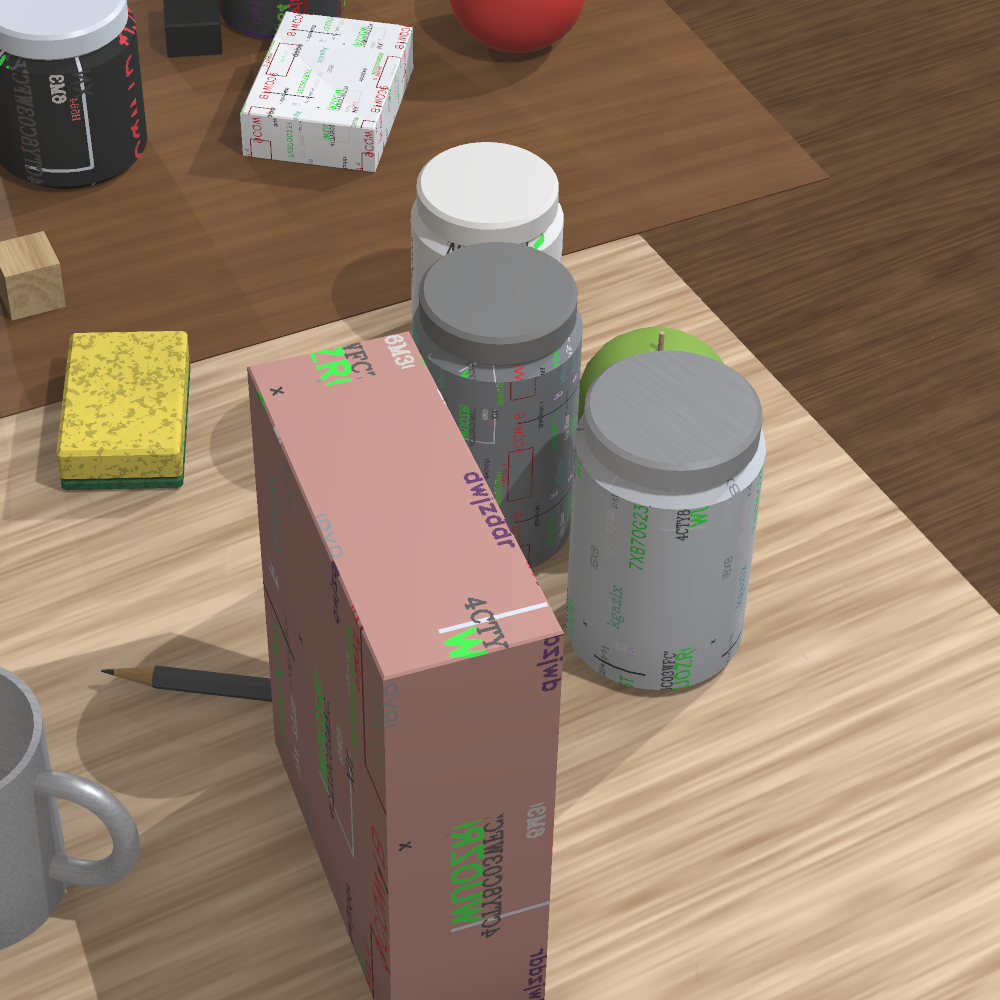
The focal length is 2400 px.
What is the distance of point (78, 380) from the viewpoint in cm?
111.9

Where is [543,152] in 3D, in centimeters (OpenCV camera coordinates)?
(2.3, -18.7, 129.3)

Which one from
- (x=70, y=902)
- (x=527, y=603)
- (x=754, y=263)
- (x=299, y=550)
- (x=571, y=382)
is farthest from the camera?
(x=754, y=263)

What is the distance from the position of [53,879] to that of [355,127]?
1.593 feet

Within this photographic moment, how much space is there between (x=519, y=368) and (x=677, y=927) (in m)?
0.233

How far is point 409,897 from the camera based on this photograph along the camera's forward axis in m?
0.832

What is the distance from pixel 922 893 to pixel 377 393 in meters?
0.304

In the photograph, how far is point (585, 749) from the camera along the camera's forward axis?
0.999 m

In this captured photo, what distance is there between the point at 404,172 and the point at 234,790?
0.421 metres

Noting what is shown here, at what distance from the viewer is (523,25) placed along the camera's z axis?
4.325 ft

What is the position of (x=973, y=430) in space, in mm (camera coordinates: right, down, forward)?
(490, -72, 2487)

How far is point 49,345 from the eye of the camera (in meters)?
1.173

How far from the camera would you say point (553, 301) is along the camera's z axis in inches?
38.89

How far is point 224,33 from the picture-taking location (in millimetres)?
1368

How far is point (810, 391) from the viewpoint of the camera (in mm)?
2526

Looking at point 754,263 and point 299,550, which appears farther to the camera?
point 754,263

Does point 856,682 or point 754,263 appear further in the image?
point 754,263
